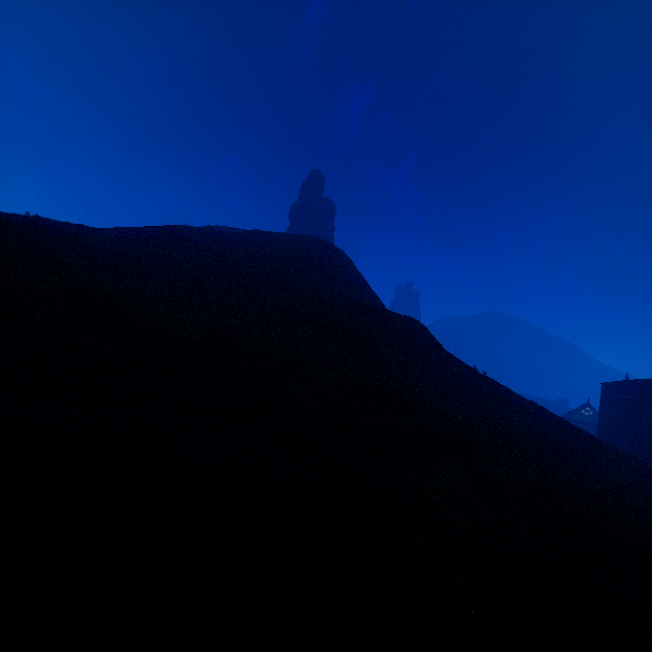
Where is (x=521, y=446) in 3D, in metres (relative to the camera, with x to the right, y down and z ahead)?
(12.61, 7.76, 21.23)

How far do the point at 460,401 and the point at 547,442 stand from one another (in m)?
6.37

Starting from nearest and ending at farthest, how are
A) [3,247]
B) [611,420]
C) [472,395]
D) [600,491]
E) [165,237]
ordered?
[3,247] < [600,491] < [472,395] < [165,237] < [611,420]

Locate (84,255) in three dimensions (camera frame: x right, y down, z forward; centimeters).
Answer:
(-1573, -462, 2144)

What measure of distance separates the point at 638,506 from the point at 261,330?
2276 centimetres

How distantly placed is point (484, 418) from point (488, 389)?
815 cm

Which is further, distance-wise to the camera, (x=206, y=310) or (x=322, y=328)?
(x=322, y=328)

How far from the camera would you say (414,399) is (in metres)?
19.7

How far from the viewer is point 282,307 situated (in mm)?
25643

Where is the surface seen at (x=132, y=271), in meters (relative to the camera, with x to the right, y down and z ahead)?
(-13.94, -3.94, 23.75)

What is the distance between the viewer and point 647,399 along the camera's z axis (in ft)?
131

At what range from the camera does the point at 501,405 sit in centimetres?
2874

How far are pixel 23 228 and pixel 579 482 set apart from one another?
36.8 metres

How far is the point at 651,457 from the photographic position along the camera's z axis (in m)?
37.6

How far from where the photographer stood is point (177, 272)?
26.5m

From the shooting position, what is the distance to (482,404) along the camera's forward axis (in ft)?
90.9

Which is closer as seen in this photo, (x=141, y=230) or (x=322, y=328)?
(x=322, y=328)

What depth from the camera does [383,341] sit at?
25636mm

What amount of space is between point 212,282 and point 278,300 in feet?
18.8

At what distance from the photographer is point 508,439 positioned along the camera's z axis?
21135mm

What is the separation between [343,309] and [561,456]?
61.8 feet

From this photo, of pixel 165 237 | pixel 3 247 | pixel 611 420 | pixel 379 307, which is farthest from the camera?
pixel 611 420
